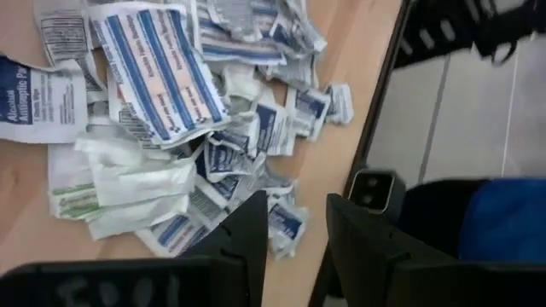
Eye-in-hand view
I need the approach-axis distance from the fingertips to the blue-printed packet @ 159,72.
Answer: About 8.3 centimeters.
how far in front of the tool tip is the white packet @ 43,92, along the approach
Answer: About 5.2 centimeters.
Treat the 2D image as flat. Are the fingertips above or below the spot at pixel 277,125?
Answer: Below.
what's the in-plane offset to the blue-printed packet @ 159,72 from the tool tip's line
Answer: Left by 8.3 centimeters and up by 4.6 centimeters.
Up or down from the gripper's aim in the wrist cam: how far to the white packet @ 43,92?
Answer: Up by 3.7 centimeters.
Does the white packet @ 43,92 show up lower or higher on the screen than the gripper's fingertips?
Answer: Higher.
